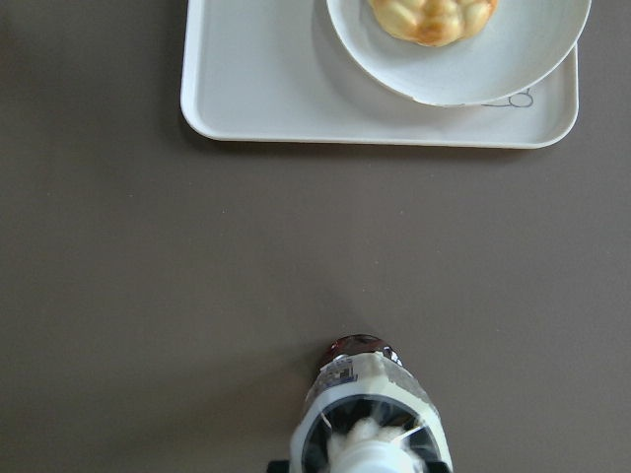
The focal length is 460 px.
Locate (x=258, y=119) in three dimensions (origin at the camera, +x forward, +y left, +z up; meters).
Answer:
(0.369, 0.047, 0.094)

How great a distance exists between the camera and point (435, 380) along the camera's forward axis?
340 mm

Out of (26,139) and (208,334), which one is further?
(26,139)

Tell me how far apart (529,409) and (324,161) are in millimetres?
241

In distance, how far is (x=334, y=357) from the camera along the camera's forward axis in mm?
319

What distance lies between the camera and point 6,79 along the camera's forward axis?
15.40 inches

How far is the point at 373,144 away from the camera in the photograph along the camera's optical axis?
363 millimetres

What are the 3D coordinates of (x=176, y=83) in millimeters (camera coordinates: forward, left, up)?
(380, 116, 127)

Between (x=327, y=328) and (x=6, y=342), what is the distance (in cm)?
25.9

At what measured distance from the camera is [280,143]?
0.368 metres

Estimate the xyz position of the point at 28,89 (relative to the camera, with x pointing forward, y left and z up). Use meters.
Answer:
(0.389, 0.247, 0.125)

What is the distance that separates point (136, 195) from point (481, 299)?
284 millimetres

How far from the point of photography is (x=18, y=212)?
0.377 metres

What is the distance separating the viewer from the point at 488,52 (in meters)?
0.359

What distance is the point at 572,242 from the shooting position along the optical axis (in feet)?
1.129

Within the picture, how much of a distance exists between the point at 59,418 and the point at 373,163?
1.041ft

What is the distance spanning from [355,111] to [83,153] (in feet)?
0.746

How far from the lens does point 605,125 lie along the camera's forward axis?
0.352 meters

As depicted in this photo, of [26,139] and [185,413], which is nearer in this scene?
[185,413]

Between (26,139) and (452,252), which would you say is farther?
(26,139)

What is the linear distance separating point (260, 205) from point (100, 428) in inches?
8.38
